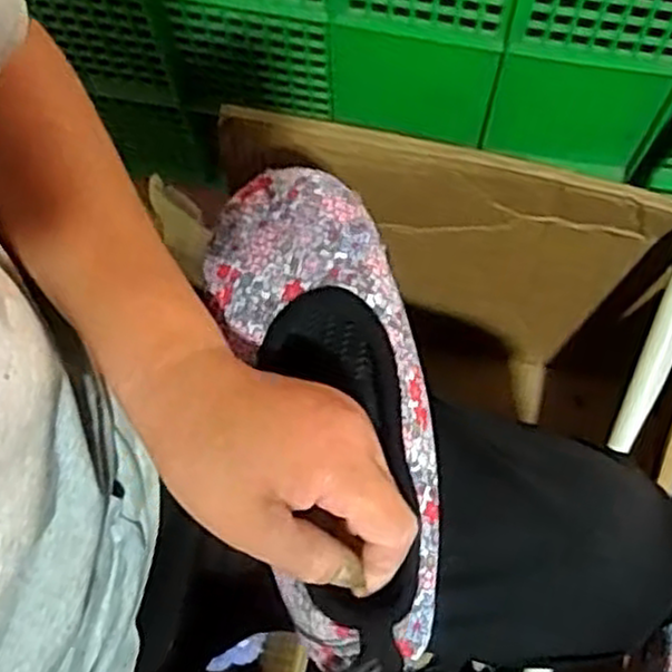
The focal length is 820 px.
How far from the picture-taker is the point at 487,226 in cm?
71.2

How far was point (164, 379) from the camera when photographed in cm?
33.6

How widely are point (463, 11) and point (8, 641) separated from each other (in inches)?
21.46

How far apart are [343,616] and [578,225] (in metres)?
0.451

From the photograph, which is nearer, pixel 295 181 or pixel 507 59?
pixel 295 181

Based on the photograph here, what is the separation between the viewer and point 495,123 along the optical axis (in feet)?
2.514

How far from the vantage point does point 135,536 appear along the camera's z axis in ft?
1.371

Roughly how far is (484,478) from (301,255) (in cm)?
14.1

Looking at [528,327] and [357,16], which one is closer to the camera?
[357,16]

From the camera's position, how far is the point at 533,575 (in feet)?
1.316

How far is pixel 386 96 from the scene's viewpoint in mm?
779

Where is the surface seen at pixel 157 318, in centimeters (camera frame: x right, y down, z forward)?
(-7.4, -0.6, 35.0)

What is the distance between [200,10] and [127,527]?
0.476 m

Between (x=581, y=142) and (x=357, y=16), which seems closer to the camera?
(x=357, y=16)

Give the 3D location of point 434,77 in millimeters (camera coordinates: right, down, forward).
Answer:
(84, -215, 734)

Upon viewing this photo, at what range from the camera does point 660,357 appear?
64.6cm

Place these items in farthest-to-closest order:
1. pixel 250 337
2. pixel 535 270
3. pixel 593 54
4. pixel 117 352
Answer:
pixel 535 270
pixel 593 54
pixel 250 337
pixel 117 352

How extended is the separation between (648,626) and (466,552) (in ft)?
0.349

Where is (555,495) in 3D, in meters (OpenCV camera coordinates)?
(0.109, 0.079, 0.398)

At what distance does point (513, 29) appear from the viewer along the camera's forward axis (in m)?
0.665

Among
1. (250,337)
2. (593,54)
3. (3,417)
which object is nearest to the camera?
(3,417)

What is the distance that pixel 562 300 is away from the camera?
2.514 feet

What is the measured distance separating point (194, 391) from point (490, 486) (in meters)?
0.160
